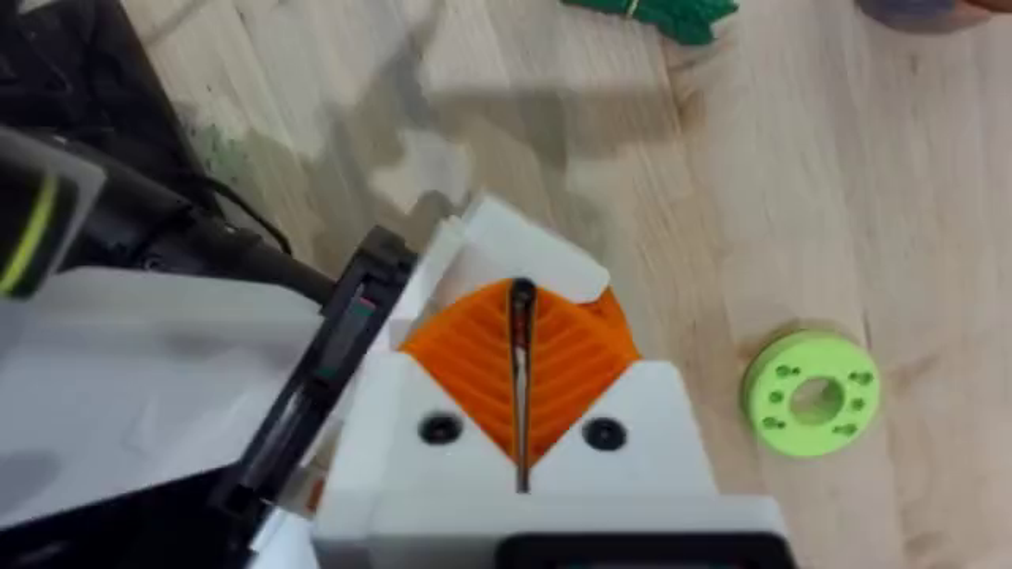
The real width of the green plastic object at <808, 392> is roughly 8.8 cm.
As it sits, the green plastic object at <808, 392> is 2.1 cm tall.
